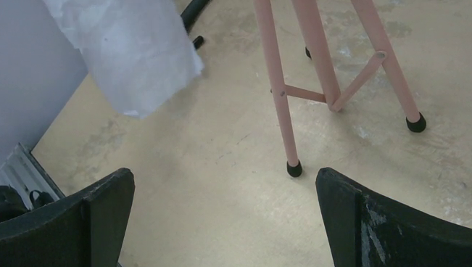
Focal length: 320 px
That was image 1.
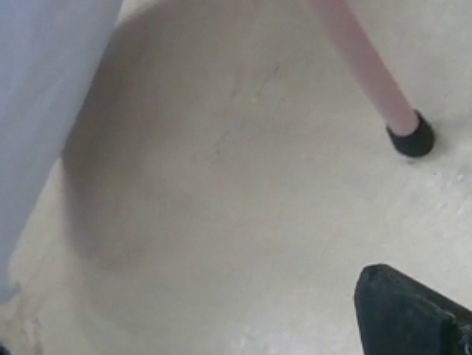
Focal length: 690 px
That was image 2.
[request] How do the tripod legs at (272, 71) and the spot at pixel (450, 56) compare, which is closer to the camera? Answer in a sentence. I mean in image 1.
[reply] The tripod legs at (272, 71) are closer.
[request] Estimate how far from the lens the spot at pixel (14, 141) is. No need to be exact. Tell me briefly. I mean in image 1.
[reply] Roughly 73 cm from the viewpoint.
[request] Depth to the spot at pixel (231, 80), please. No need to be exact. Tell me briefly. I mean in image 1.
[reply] Maybe 54 cm.
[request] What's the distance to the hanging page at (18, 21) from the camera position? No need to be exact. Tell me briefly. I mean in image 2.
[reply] Approximately 29 cm.
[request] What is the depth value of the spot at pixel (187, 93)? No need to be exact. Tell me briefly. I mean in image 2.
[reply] Roughly 45 cm.
